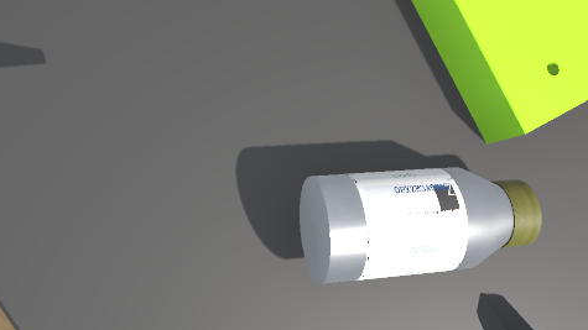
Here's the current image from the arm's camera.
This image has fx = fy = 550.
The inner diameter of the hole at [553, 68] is 0.7 cm.
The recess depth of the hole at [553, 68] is 0.5 cm.
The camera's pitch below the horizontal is 75 deg.
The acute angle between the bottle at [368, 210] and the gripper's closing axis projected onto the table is 7 deg.
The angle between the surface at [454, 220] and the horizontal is 2 deg.
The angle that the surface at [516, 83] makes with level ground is 0 deg.
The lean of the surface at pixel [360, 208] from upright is 72 deg.
